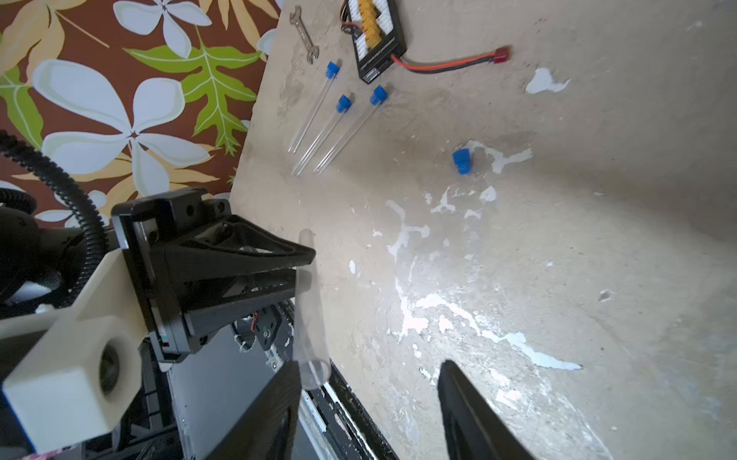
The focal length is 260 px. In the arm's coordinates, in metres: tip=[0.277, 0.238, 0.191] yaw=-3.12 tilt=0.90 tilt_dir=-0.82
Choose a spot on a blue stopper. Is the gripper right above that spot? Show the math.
Blue stopper: at (461, 155)
Spot straight below the gripper: (499, 317)
Error right in the picture: about -0.018 m
Error up in the picture: about 0.141 m
Picture right, in the arm's axes = (cos(yaw), sin(yaw)) = (cos(-3.12), sin(-3.12)) = (-1.000, -0.022)
Picture up, in the arm's axes = (-sin(yaw), cos(yaw)) = (0.022, -1.000)
Move = error right * picture right + error up * picture up = -0.018 * (-1.000, -0.022) + 0.141 * (0.022, -1.000) = (0.021, -0.141) m
Target = tip + move = (0.277, 0.238) + (0.021, -0.141) = (0.298, 0.097) m
Length of the move = sqrt(0.021^2 + (-0.141)^2) = 0.143 m
Lined up (within 0.02 m)? 0.143 >= 0.02, so no
